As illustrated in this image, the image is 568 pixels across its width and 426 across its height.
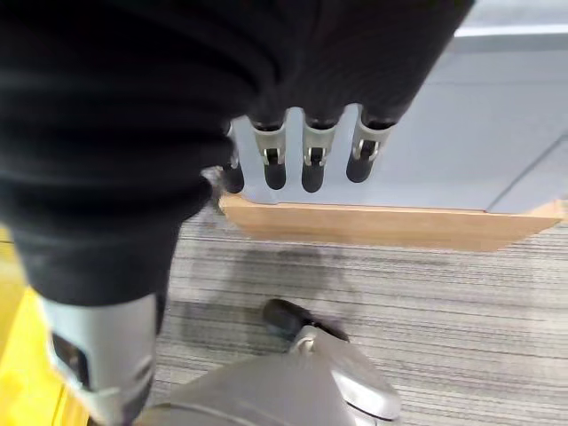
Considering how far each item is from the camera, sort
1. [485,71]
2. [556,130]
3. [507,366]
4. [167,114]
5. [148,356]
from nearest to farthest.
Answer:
[167,114] → [148,356] → [485,71] → [556,130] → [507,366]

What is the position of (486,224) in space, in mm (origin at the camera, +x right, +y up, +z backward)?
(316, 4, -409)

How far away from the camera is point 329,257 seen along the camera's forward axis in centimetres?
57.5

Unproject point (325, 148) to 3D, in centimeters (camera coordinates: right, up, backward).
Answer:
(2.8, 3.9, -14.1)

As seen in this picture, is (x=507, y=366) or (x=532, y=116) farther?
(x=507, y=366)

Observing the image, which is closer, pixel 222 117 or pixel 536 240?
pixel 222 117

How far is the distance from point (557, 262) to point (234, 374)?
0.619 metres

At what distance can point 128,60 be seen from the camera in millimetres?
45

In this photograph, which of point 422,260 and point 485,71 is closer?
point 485,71

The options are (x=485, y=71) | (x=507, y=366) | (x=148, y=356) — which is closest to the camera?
(x=148, y=356)

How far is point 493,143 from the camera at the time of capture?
0.238 metres

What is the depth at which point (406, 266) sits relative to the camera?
21.32 inches

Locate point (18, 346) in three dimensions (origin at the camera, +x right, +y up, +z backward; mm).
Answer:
(-391, -186, -431)

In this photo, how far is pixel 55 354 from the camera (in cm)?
6.6

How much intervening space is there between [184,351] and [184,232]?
261mm

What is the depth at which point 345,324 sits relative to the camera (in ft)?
1.748

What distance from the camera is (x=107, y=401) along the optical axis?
7.4cm

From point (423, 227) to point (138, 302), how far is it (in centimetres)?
48.5

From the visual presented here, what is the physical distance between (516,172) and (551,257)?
0.352 m

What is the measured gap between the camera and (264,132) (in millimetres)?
124

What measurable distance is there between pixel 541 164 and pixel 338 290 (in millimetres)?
368

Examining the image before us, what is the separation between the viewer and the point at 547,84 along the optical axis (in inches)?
6.53

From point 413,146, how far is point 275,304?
1.323ft
